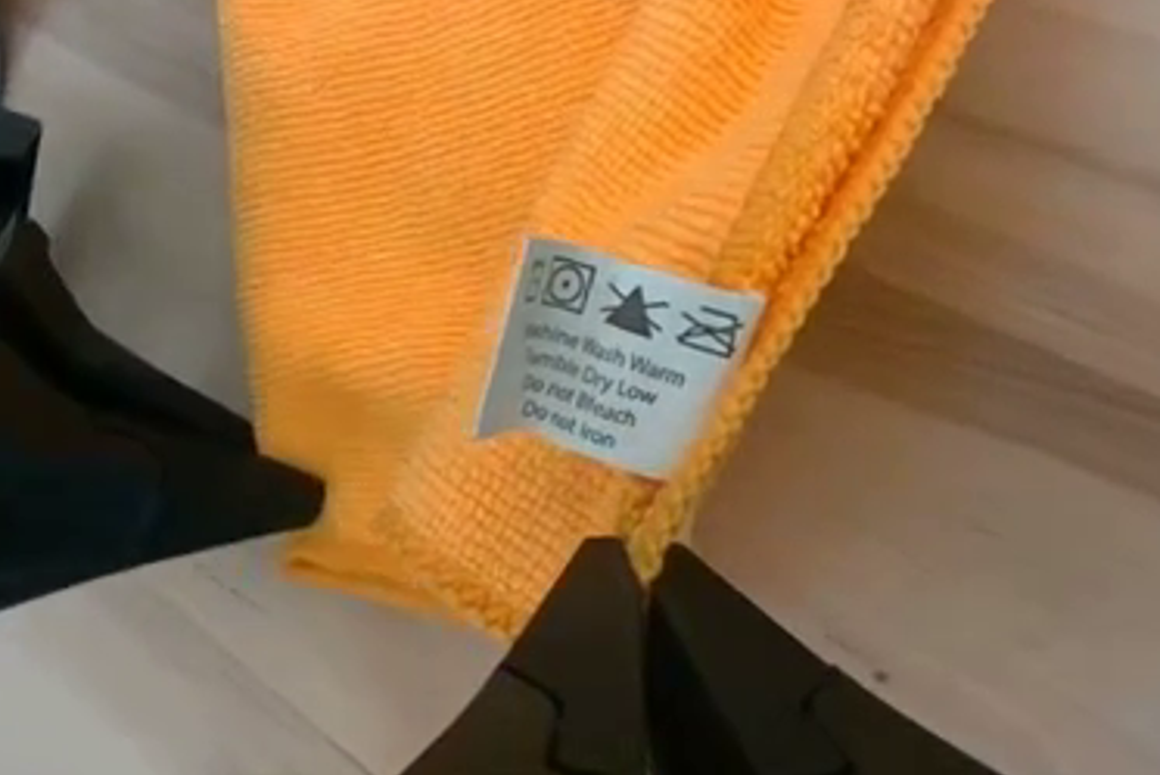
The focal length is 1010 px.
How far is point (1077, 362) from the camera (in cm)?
15.0
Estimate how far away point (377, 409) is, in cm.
20.6
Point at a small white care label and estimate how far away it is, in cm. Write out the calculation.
Position in the image: (623, 353)
Endpoints: (502, 333), (718, 394)
Span in pixels = sqrt((718 - 502)^2 + (394 - 333)^2) = 224 px
Actual span: about 2.8 cm
Depth = focal length * actual span / span in pixels = 1010 * 2.8 / 224 = 12.6 cm
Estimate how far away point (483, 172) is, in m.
0.193
